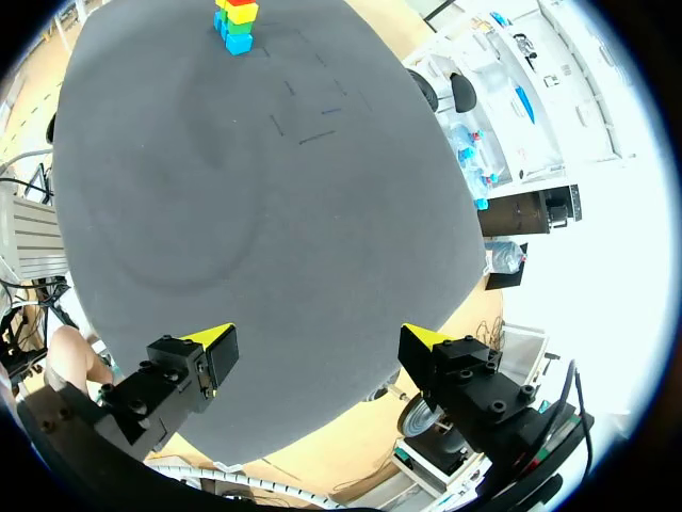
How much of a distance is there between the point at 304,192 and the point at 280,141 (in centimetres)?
7.4

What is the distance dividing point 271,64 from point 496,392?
0.406 meters

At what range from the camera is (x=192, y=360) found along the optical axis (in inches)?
2.44

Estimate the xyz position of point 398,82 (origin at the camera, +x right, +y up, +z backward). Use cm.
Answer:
(13.7, 32.6, -33.7)

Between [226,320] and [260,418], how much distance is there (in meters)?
0.158

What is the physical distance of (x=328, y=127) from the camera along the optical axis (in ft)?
0.924

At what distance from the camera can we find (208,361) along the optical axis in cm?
7.3

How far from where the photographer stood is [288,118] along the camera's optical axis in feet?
0.852

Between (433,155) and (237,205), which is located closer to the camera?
(237,205)

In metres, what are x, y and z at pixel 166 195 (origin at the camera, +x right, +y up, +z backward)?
(-0.184, 0.061, -0.205)

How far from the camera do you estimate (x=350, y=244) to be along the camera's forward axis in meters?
0.291

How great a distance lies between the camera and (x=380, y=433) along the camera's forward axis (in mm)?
1160

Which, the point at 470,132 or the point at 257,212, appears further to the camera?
the point at 470,132

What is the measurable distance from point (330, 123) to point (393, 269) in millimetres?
228

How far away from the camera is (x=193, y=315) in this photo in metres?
0.217

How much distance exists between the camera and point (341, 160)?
28.8 centimetres

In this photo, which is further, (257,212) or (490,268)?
(490,268)
